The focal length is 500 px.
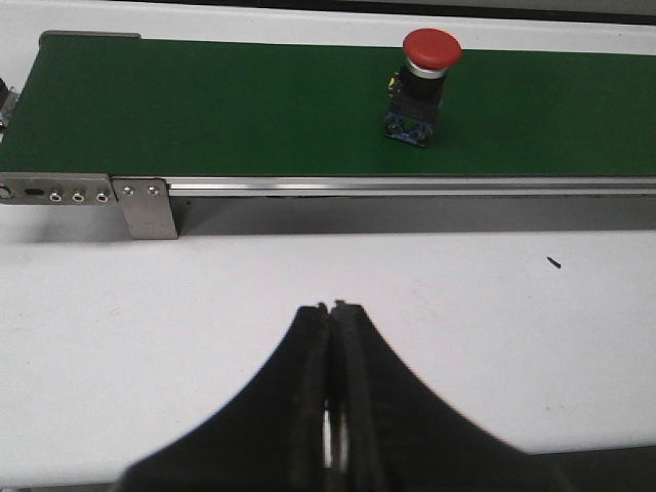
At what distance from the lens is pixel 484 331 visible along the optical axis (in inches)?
14.43

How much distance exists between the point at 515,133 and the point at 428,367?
0.190 meters

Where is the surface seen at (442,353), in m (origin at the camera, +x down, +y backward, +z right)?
(0.091, -0.353, 0.079)

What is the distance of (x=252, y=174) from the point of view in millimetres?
342

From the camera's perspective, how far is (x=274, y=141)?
0.361 meters

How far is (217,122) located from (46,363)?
19.5 cm

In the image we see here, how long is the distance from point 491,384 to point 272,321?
0.156 meters

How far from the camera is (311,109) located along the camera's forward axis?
1.268 feet

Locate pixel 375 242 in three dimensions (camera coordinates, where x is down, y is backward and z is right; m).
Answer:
(0.015, -0.404, 0.038)

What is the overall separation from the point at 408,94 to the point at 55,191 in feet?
0.793

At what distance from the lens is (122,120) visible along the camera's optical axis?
0.360 metres

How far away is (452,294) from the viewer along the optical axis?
15.04 inches

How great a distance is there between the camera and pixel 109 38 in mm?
412

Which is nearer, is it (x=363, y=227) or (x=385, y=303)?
(x=385, y=303)

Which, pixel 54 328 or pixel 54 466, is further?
pixel 54 328

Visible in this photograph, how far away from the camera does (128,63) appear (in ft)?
1.304

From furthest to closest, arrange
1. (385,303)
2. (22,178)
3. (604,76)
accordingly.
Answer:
(604,76) → (385,303) → (22,178)

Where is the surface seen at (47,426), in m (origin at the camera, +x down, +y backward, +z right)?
(0.121, -0.300, -0.167)

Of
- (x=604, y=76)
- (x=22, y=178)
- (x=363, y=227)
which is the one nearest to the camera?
(x=22, y=178)

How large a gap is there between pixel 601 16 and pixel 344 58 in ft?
1.361

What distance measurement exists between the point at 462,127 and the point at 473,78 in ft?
0.211

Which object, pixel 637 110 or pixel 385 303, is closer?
pixel 385 303

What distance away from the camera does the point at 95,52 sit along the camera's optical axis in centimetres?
40.1
